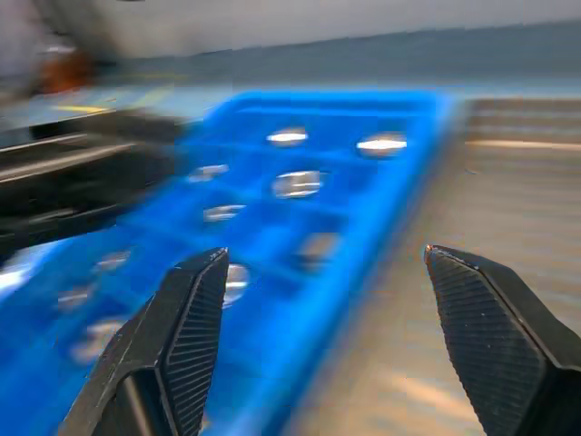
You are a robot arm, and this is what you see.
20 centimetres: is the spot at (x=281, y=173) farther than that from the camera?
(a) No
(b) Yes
(b) Yes

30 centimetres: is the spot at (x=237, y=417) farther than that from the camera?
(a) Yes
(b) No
(b) No

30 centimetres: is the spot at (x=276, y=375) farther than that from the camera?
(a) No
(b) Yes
(a) No

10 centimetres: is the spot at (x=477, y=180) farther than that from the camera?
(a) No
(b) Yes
(b) Yes

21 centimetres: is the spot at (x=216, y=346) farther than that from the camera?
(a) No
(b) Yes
(a) No

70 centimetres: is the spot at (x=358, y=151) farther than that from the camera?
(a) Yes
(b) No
(b) No

